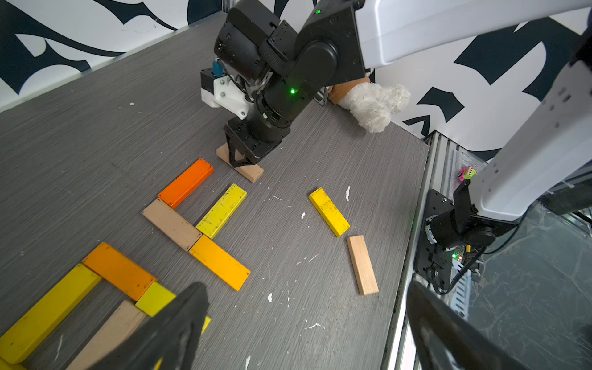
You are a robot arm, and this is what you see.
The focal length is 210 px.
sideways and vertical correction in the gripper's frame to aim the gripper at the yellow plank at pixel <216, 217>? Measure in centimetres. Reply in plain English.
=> To center the yellow plank at pixel <216, 217> on the tool axis, the gripper moves 13.6 centimetres to the left and 11.6 centimetres down.
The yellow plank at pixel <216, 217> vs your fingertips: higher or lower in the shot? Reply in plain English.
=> In the shot, the yellow plank at pixel <216, 217> appears higher than the fingertips.
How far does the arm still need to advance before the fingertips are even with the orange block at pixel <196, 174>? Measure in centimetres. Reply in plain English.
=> The gripper's remaining advance to be level with the orange block at pixel <196, 174> is 26.1 centimetres.
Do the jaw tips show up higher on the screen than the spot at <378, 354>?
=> Yes.
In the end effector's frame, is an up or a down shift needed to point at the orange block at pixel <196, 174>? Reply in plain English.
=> For pointing at the orange block at pixel <196, 174>, the required vertical shift in the end effector's frame is down.
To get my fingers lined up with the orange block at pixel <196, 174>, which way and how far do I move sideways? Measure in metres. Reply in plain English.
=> The lateral shift required before the jaws line up with the orange block at pixel <196, 174> is 0.183 metres to the left.
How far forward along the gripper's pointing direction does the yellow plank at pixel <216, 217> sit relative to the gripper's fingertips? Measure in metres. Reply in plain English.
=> Counting only the direction the gripper points, the yellow plank at pixel <216, 217> is ahead of the jaw tips by 0.208 metres.
